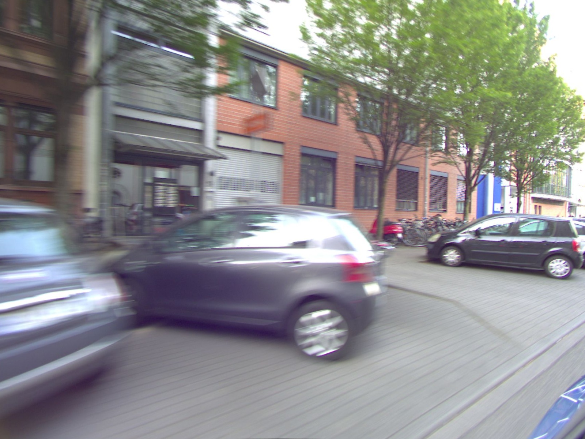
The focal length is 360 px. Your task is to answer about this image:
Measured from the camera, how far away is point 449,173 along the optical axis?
24.1 m

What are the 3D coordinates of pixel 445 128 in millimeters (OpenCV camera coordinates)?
(7071, -4042, 16963)

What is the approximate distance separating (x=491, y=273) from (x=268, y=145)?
29.2 ft

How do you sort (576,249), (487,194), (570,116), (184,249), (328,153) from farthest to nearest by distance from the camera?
(487,194) → (570,116) → (328,153) → (576,249) → (184,249)

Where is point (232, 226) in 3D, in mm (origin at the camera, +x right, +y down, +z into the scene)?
(-675, 72, 4037)

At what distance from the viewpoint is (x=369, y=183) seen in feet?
68.1

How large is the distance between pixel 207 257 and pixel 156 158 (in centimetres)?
886

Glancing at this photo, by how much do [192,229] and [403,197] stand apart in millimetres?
18256

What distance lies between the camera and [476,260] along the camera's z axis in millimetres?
10351

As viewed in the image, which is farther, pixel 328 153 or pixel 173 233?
pixel 328 153

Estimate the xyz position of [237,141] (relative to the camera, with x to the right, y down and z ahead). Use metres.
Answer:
(-2.10, -2.83, 13.55)

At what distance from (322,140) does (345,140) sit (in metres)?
1.57

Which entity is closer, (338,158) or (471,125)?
(471,125)

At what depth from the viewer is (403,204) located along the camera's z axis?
2091 cm

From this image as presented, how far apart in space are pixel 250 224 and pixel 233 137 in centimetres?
983

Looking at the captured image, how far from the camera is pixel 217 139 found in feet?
42.6

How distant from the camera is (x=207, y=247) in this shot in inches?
167

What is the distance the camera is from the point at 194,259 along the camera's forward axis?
405 cm

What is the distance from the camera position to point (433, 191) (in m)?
23.1

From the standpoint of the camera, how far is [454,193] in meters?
24.6

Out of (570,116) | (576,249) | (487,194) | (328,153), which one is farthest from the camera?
(487,194)

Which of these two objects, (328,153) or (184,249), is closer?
(184,249)

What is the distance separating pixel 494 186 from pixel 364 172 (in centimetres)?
1648
